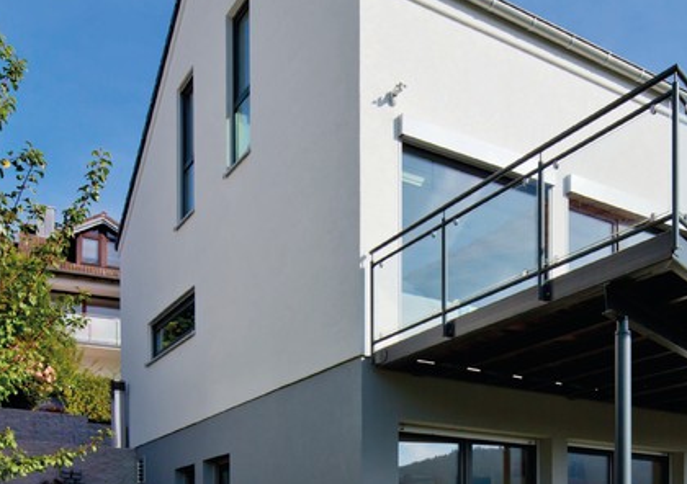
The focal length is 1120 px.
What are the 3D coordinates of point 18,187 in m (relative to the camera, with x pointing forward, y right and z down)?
(7.51, -2.02, -0.36)

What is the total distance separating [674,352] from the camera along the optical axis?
8996 mm

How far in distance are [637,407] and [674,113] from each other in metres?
5.01

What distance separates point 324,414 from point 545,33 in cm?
463

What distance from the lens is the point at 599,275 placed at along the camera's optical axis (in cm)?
766

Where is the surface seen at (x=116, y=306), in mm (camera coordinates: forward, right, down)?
(36933, -6935, 1952)

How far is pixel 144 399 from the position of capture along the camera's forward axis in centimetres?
1762

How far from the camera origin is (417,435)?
1023 cm

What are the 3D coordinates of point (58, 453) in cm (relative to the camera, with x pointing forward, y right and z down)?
(831, -193, 145)

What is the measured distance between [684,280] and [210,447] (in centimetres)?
779

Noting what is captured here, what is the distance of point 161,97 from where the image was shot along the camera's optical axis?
17325 millimetres

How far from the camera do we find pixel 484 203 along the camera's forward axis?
9.40 meters

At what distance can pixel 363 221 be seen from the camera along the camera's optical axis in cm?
1015

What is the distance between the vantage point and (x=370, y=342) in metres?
9.90

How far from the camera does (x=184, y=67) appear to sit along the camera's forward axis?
52.7ft
